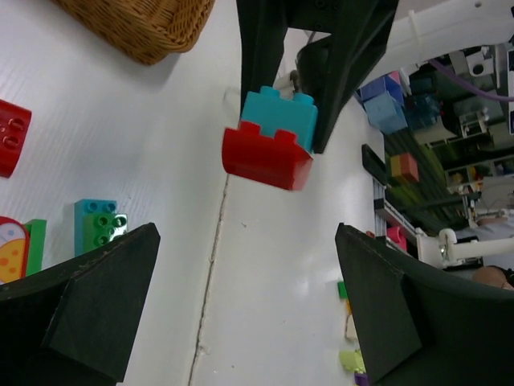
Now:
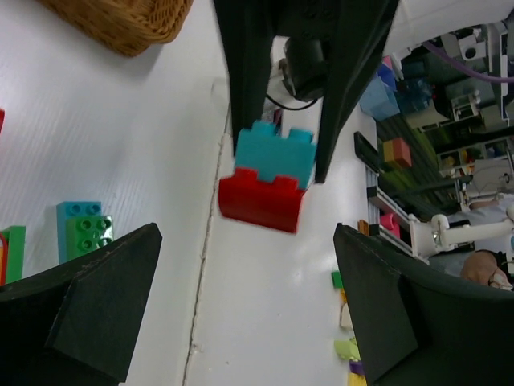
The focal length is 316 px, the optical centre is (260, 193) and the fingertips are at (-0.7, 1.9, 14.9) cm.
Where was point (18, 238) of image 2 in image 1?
[39, 231]
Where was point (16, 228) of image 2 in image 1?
[38, 222]
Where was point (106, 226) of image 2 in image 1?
[121, 224]
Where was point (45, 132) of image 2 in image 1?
[67, 133]
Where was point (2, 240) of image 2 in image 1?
[24, 232]
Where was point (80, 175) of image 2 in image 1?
[98, 175]
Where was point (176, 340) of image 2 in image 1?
[183, 341]
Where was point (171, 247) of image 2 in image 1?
[180, 248]
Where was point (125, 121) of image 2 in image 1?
[142, 125]
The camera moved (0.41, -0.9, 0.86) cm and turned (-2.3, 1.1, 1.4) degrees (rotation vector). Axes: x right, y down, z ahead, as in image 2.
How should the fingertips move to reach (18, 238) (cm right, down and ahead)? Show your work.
Match in image 1: (39, 231)
Lens distortion: small
With the camera's turn undone = (39, 231) rotated by (2.3, -1.1, -1.4) degrees = (32, 224)
Shift in x = 32 − 18 = 14 px
Pixels from centre = 32 − 260 = -228 px
Depth = (focal length × move right − pixels from centre × move ahead) / shift = (316 × 0.41 − (-228) × 0.86) / 14 = (129.56 − (-196.08)) / 14 = 325.64 / 14 = 23.3 cm
Right of the camera ≈ -18.0 cm
Down from the camera ≈ 3.4 cm
From the fingertips = (right, down, depth) − fingertips = (-18.0, 3.4, 23.3) − (-0.7, 1.9, 14.9) = (-17.3, 1.5, 8.4) cm
Between the fingers? no
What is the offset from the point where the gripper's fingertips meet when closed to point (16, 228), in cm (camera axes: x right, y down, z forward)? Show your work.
Match in image 1: (38, 222)
Lens distortion: small
With the camera's turn undone = (38, 222) rotated by (2.3, -1.1, -1.4) degrees = (30, 215)
Shift in x = 30 − 16 = 14 px
Pixels from centre = 30 − 260 = -230 px
Depth = (focal length × move right − pixels from centre × move ahead) / shift = (316 × 0.41 − (-230) × 0.86) / 14 = (129.56 − (-197.8)) / 14 = 327.36 / 14 = 23.4 cm
Right of the camera ≈ -18.3 cm
Down from the camera ≈ 2.7 cm
From the fingertips = (right, down, depth) − fingertips = (-18.3, 2.7, 23.4) − (-0.7, 1.9, 14.9) = (-17.6, 0.8, 8.5) cm
Between the fingers? no
